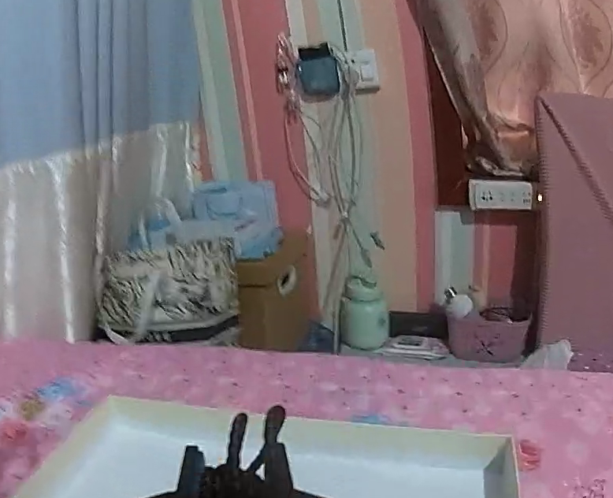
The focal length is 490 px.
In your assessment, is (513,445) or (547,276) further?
(547,276)

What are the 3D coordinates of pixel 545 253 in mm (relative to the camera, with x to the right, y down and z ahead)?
(488, -9, 909)

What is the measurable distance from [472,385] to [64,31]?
0.691 meters

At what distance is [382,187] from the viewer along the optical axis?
3.586 ft

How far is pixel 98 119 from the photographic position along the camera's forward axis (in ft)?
2.353

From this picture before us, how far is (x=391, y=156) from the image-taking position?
1069 millimetres

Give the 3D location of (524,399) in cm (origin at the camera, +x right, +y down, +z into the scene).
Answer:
(19.3, 12.0, 37.9)

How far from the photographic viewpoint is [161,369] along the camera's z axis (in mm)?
480

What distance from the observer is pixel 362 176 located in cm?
109.9

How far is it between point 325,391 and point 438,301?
0.768 metres

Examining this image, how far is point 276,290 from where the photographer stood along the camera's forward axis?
1003mm

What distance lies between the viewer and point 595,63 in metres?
0.884

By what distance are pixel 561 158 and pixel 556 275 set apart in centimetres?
23.3

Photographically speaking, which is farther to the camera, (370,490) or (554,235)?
(554,235)

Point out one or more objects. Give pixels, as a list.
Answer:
- dark cord necklace (235,497)

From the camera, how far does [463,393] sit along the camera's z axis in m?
0.395

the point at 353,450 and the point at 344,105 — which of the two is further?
the point at 344,105

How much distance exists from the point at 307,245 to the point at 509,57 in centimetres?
64.6
